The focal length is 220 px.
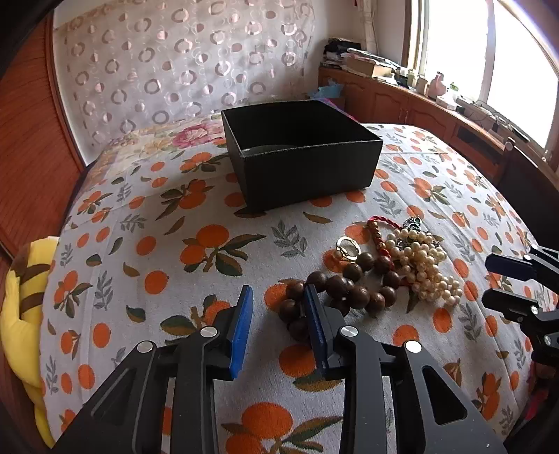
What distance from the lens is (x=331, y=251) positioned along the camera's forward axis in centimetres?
15.8

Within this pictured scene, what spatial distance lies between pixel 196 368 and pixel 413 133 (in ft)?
1.554

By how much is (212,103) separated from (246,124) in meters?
1.876

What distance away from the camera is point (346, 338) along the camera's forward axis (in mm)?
72

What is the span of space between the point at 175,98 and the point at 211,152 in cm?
182.3

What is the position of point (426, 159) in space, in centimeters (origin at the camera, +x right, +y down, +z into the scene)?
(23.0, -12.3, 26.2)

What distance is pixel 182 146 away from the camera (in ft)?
2.831

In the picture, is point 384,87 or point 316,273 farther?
point 384,87

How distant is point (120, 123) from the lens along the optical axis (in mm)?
1337

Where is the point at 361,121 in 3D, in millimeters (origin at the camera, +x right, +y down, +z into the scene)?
(693, -986, 1532)

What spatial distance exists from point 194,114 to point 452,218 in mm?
2075

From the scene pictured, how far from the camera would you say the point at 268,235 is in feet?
0.551

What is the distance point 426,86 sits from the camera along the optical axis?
1001 millimetres

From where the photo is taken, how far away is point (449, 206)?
19.5cm

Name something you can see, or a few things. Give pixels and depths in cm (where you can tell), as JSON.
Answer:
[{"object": "wooden bead bracelet", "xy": [346, 287]}, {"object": "red beaded cord", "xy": [378, 231]}, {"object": "gold ring", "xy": [347, 246]}, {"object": "bedspread", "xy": [146, 244], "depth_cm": 16.2}]

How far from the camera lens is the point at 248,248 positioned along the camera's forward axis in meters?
0.160

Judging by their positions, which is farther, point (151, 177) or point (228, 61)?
point (228, 61)

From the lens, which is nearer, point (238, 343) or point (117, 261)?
point (238, 343)
